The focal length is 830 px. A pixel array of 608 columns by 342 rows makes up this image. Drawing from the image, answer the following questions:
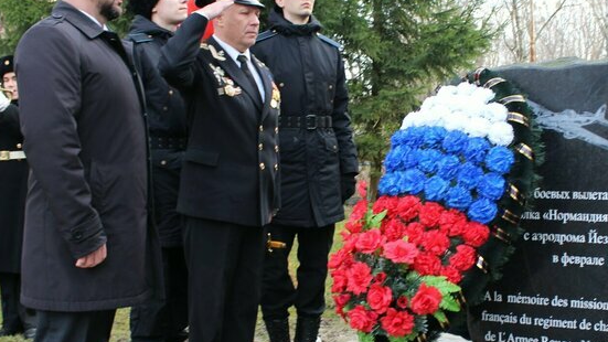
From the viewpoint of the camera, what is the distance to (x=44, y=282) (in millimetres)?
3123

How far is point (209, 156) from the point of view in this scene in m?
3.88

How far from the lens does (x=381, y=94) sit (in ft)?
46.3

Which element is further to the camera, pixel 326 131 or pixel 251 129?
pixel 326 131

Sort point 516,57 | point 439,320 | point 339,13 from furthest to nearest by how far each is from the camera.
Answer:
point 516,57 → point 339,13 → point 439,320

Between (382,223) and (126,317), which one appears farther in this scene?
(126,317)

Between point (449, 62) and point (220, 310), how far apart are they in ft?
36.4

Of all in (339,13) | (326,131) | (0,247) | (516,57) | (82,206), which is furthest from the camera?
(516,57)

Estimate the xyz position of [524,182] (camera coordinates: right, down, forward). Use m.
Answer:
(1.03, 0.05, 3.79)

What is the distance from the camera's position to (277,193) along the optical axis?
412 cm

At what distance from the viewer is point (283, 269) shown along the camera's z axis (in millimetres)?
4766

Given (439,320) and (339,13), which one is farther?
(339,13)

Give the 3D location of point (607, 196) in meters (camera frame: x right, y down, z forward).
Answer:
(1.44, 0.12, 3.85)

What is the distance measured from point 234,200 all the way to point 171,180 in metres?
0.60

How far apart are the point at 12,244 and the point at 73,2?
10.7 ft

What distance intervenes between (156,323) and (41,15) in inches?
407

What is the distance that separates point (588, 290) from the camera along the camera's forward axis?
3880 mm

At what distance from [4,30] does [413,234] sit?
12440 mm

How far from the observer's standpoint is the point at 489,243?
3.76 meters

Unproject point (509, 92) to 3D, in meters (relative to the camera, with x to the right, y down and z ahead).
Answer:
(1.00, -0.39, 4.00)

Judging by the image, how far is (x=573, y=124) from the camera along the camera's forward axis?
3.97 meters

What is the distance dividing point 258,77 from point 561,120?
1.50 meters

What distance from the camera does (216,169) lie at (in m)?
3.88
